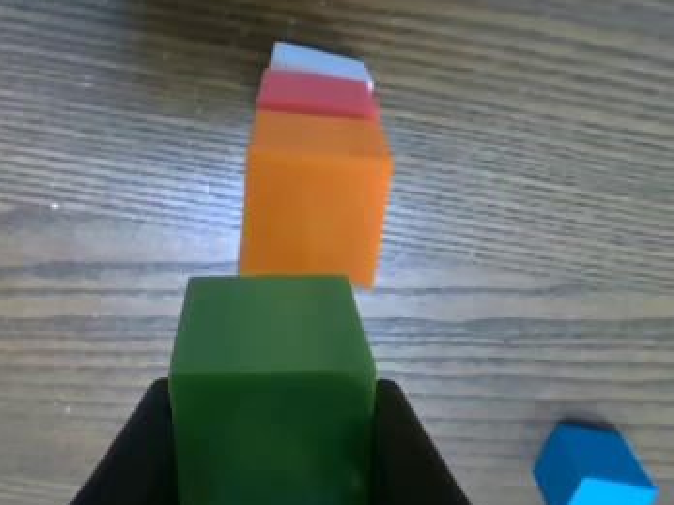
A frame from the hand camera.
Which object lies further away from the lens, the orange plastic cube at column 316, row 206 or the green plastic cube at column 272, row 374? orange plastic cube
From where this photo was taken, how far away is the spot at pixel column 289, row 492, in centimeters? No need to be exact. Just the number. 9
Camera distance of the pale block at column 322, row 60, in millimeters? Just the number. 170
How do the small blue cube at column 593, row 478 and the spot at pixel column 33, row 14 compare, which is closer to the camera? spot at pixel column 33, row 14
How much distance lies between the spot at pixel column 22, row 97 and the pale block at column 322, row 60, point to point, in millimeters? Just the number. 89
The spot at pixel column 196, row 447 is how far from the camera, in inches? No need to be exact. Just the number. 3
